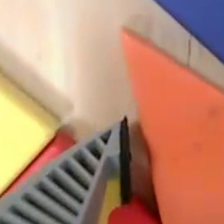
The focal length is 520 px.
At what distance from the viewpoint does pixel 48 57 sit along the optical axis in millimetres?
126

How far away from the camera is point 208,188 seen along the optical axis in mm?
133

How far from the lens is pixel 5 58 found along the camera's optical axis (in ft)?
0.41

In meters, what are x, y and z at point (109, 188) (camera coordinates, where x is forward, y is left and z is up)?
(0.116, 0.001, -0.016)

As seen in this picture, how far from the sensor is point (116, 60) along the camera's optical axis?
12.6 cm

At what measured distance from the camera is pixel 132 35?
0.397 feet

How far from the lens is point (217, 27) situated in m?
0.12

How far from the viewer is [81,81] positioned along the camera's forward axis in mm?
128

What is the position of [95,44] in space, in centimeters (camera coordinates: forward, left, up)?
(12.5, 0.4, 1.6)

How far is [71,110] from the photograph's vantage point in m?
0.13

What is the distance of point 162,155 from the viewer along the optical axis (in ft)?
0.43

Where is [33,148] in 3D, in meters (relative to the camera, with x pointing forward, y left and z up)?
(0.127, 0.018, -0.009)
